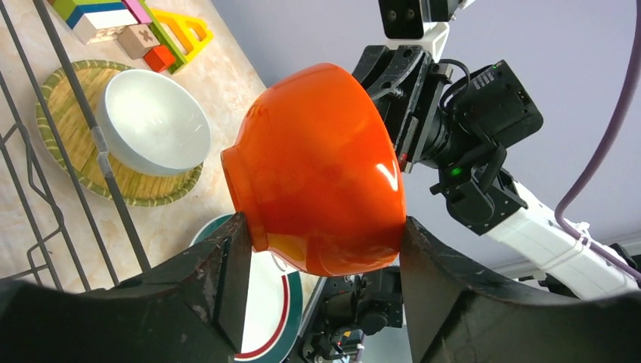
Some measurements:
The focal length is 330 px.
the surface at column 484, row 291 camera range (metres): 0.066
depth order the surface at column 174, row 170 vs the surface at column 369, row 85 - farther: surface at column 174, row 170
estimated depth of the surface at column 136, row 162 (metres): 0.314
